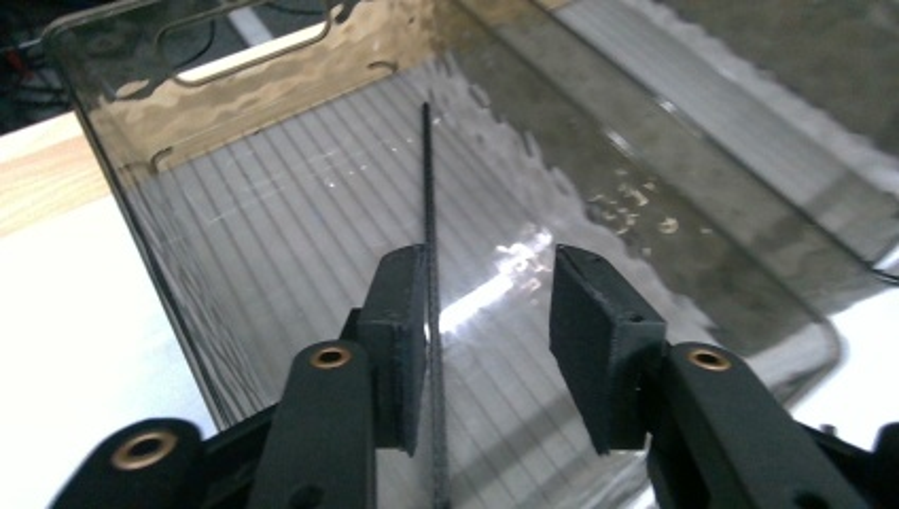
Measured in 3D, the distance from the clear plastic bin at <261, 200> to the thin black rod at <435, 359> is 121 mm.
